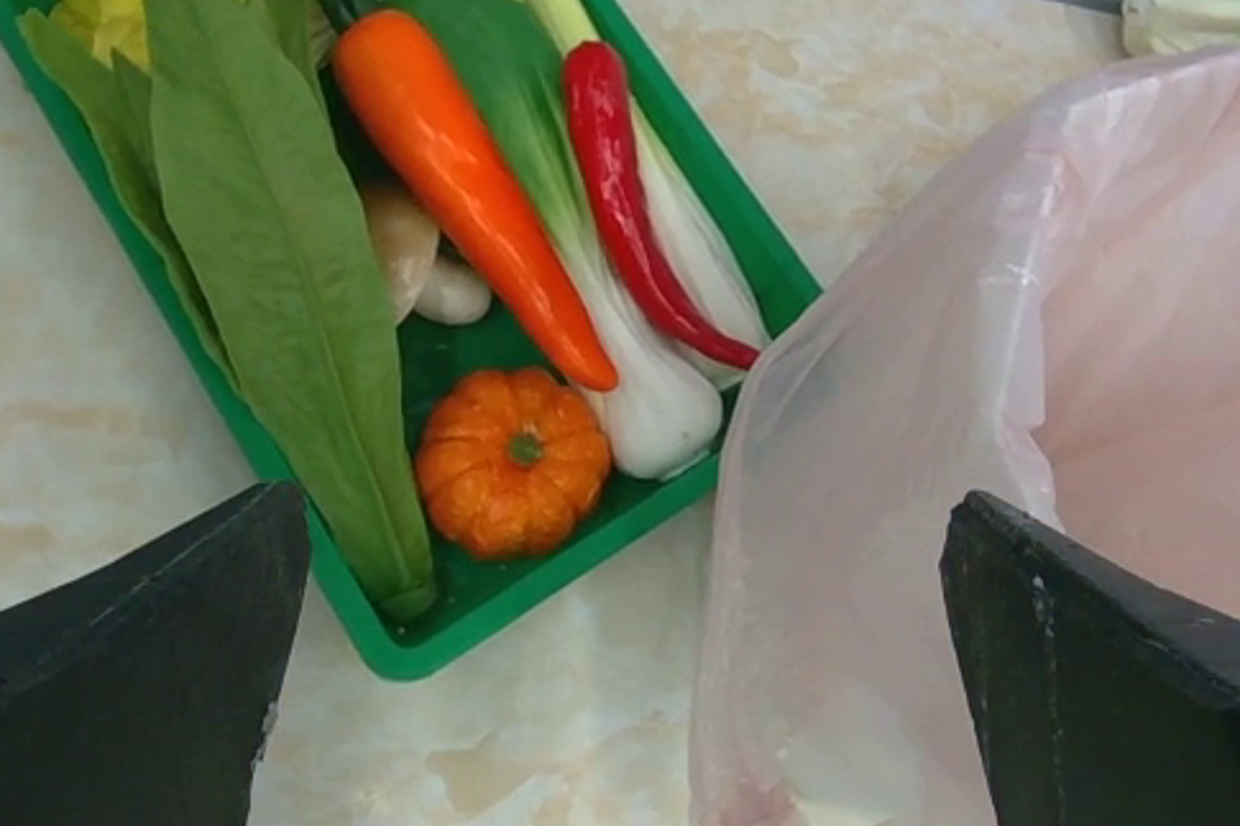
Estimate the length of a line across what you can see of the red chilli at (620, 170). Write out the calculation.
True size ~ 13.9 cm
Edge pixels: (567, 55), (706, 357)
Size in the image = sqrt((706 - 567)**2 + (357 - 55)**2) = 332 px
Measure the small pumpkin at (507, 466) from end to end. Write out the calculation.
True size ~ 7.7 cm
Edge pixels: (453, 544), (564, 385)
Size in the image = sqrt((564 - 453)**2 + (544 - 385)**2) = 194 px
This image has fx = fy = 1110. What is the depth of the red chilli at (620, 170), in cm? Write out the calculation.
Distance = focal length * true size / size in the image = 1110 * 13.9 / 332 = 46.5 cm
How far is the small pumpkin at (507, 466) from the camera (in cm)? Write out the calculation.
Distance = focal length * true size / size in the image = 1110 * 7.7 / 194 = 44.1 cm
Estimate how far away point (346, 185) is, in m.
0.402
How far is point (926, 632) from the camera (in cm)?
25.8
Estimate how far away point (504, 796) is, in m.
0.443
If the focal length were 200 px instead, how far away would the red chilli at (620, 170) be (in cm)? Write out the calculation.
Distance = focal length * true size / size in the image = 200 * 13.9 / 332 = 8.4 cm
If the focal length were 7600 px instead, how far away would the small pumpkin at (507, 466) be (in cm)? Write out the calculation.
Distance = focal length * true size / size in the image = 7600 * 7.7 / 194 = 301.6 cm
